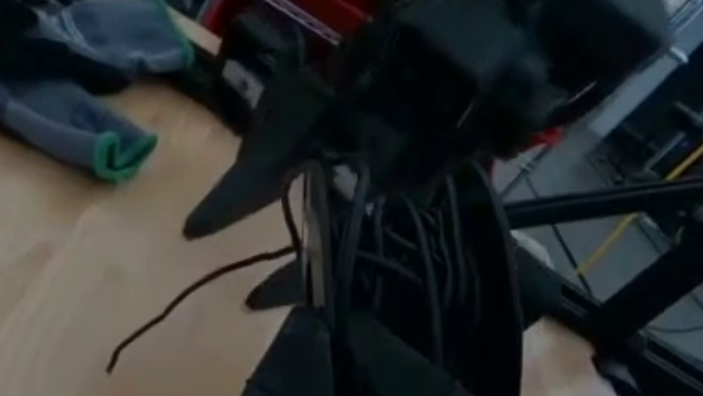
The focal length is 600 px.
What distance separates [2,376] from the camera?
0.762 feet

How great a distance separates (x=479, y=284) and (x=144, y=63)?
41.4 cm

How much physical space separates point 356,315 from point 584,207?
0.541 m

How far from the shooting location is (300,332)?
0.296 feet

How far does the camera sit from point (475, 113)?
25.2 centimetres

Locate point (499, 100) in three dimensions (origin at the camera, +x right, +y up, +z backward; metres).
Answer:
(0.058, 0.039, -0.248)

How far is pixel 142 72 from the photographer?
0.481 m

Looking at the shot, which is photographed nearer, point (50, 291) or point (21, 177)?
point (50, 291)

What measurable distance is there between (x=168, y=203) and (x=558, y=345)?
420mm

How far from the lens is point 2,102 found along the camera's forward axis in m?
0.339

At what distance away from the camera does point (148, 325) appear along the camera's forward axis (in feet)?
0.999

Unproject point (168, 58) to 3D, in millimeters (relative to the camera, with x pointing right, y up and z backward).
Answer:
(-155, 117, -492)

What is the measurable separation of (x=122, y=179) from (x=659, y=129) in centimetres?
433.0

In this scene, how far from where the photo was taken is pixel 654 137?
163.02 inches

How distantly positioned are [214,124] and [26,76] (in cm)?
18.1

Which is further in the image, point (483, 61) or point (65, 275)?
point (65, 275)

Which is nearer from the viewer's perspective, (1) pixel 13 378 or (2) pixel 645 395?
(1) pixel 13 378

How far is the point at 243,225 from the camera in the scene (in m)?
0.431

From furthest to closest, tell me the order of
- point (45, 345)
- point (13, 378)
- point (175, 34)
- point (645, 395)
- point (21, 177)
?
point (645, 395) > point (175, 34) > point (21, 177) > point (45, 345) > point (13, 378)

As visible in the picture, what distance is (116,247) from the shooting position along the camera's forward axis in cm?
33.4

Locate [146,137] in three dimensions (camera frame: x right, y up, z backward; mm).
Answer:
(-139, 41, -393)

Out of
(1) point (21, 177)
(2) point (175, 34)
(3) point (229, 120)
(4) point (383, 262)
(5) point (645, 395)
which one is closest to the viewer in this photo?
(4) point (383, 262)

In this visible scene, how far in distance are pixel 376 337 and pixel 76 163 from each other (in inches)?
12.48
